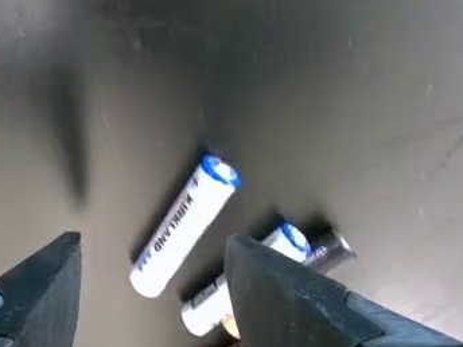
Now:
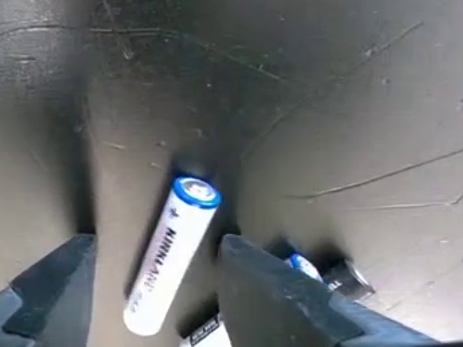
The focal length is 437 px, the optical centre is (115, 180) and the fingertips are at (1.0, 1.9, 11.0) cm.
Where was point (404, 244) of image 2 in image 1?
[385, 214]
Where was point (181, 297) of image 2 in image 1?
[185, 263]
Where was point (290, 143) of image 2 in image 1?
[282, 122]
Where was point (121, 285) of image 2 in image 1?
[131, 245]
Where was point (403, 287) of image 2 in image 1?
[382, 254]
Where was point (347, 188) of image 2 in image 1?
[336, 163]
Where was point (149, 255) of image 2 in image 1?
[166, 218]
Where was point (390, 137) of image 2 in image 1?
[372, 117]
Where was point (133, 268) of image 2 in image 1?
[148, 228]
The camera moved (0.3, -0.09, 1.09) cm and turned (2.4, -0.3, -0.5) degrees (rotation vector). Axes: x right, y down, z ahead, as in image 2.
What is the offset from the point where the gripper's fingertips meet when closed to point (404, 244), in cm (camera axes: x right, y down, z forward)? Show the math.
Same point in image 1: (385, 214)
Lens distortion: small
Corrected for the turn = (385, 214) rotated by (-2.4, 0.3, 0.5) degrees = (389, 235)
Parallax in x = 389 - 404 = -15 px
Pixels from centre = 389 - 115 = 274 px
Depth = (focal length · move right - pixels from centre · move ahead) / parallax = (437 · 0.3 - 274 · 1.09) / (-15) = (131.1 - 298.66) / (-15) = -167.56 / (-15) = 11.2 cm
Right of the camera = (x - centre x) · depth / focal length = (404 - 115) · 11.2 / 437 = 7.4 cm
Down from the camera = (y - centre y) · depth / focal length = (244 - 180) · 11.2 / 437 = 1.6 cm
From the fingertips = (right, down, depth) - fingertips = (7.4, 1.6, 11.2) - (1.0, 1.9, 11.0) = (6.4, -0.3, 0.2) cm
If I closed now, would that point be between the fingertips? no
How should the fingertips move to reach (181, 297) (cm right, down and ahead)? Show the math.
Same point in image 1: (185, 263)
Lens distortion: small
Corrected for the turn = (185, 263) rotated by (-2.4, 0.3, 0.5) degrees = (187, 283)
Parallax in y = 283 - 297 = -14 px
Pixels from centre = 283 - 180 = 103 px
Depth = (focal length · move down - pixels from centre · move ahead) / parallax = (437 · (-0.09) - 103 · 1.09) / (-14) = (-39.33 - 112.27) / (-14) = -151.6 / (-14) = 10.8 cm
Right of the camera = (x - centre x) · depth / focal length = (181 - 115) · 10.8 / 437 = 1.6 cm
Down from the camera = (y - centre y) · depth / focal length = (297 - 180) · 10.8 / 437 = 2.9 cm
From the fingertips = (right, down, depth) - fingertips = (1.6, 2.9, 10.8) - (1.0, 1.9, 11.0) = (0.6, 1.0, -0.2) cm
If I closed now, would that point be between the fingertips? yes
